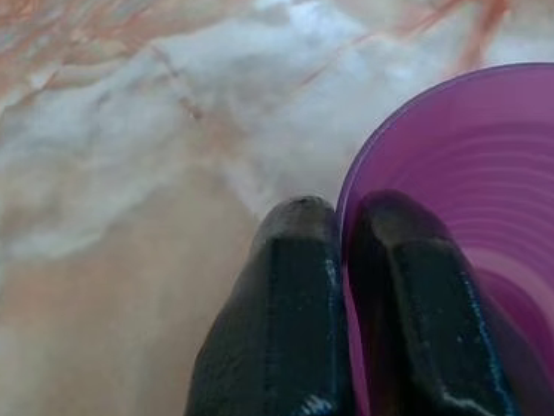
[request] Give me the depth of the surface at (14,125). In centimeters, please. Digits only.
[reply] 23.5
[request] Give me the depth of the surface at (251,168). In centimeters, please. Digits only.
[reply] 20.3
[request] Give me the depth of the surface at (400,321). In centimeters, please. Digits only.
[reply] 6.6
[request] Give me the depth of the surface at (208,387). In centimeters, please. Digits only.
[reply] 6.4
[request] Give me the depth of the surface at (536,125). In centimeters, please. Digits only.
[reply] 11.6
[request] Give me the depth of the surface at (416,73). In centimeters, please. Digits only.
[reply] 20.8
